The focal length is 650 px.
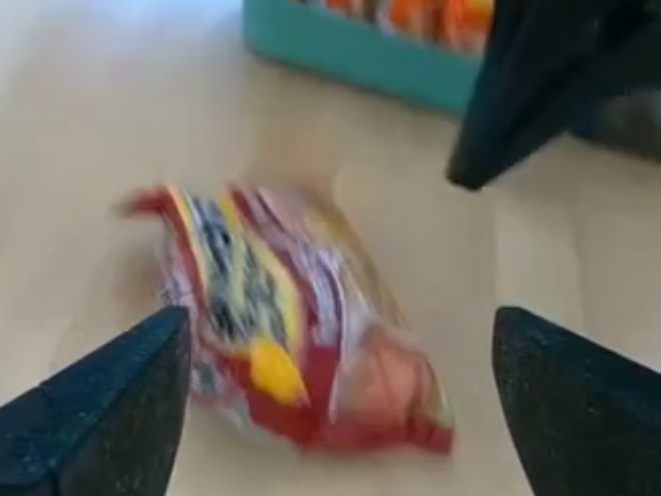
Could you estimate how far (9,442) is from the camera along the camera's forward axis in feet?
0.199

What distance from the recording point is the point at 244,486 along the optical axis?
0.246m

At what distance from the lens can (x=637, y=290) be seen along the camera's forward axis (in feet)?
1.204

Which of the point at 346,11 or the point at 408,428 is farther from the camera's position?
the point at 346,11

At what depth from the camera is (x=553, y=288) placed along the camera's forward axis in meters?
0.351

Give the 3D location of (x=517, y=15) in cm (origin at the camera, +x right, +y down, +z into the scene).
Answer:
(6.3, -8.0, 22.3)

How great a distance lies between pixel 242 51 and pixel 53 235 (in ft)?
0.612

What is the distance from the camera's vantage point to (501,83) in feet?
0.712

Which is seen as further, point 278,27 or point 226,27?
point 226,27

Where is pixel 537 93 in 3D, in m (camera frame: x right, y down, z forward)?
(0.067, -0.051, 0.217)

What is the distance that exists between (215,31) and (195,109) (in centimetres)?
8.1

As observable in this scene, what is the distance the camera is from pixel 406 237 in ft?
1.139

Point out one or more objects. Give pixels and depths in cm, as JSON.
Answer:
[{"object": "packet", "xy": [284, 322], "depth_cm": 23.4}]

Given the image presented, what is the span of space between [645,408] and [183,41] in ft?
1.261

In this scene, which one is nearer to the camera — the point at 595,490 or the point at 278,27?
the point at 595,490

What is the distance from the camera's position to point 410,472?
0.268 meters

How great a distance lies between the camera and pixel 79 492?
0.205 feet

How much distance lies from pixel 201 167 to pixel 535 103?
18.3cm
